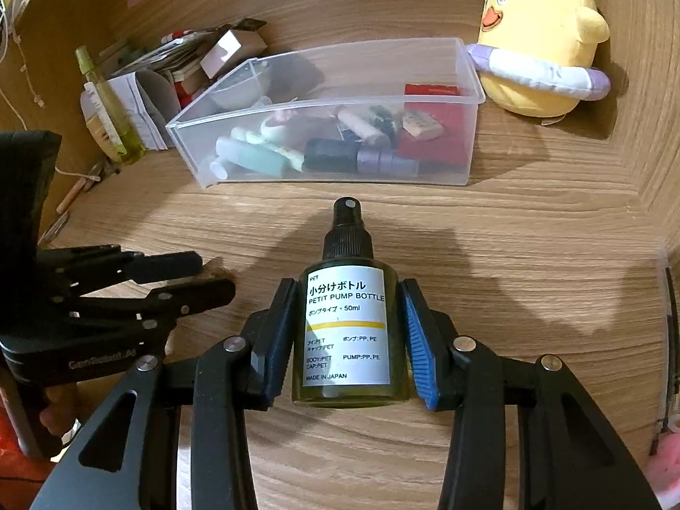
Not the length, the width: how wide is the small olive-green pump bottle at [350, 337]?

Around 0.033 m

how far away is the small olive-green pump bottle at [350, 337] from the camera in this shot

Around 0.088 m

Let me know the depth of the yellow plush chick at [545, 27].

Around 0.167 m

